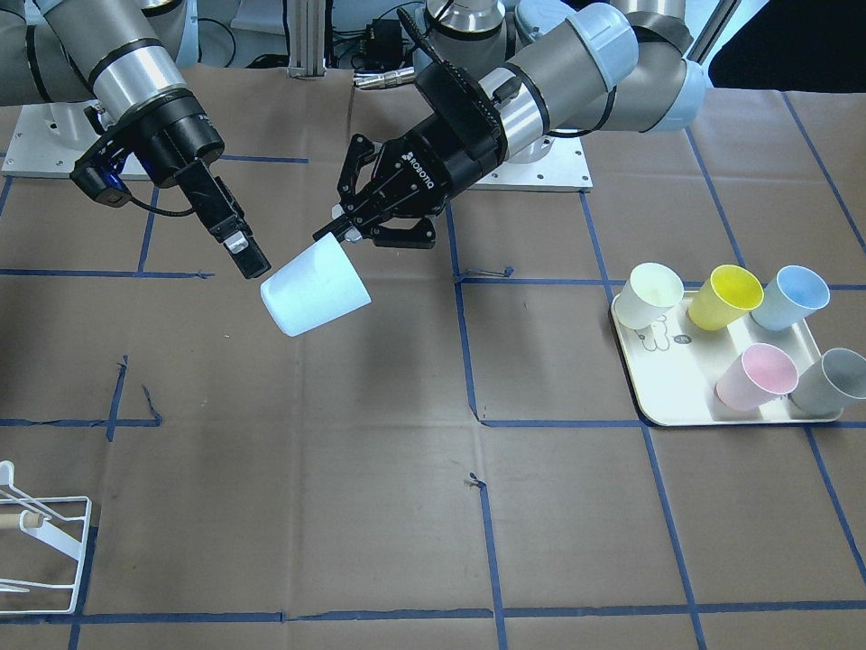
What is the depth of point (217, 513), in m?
0.787
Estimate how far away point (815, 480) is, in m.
0.848
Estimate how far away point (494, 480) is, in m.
0.828
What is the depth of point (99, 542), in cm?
76.6
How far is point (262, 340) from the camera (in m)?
0.912
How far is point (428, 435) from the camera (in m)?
0.853
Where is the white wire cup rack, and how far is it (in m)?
(12, 552), 0.750 m
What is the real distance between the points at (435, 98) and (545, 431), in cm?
52.4
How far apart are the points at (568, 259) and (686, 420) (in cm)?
30.0
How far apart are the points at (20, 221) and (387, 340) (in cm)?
61.2
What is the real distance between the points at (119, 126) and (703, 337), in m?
0.855
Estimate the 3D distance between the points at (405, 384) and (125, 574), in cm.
43.0
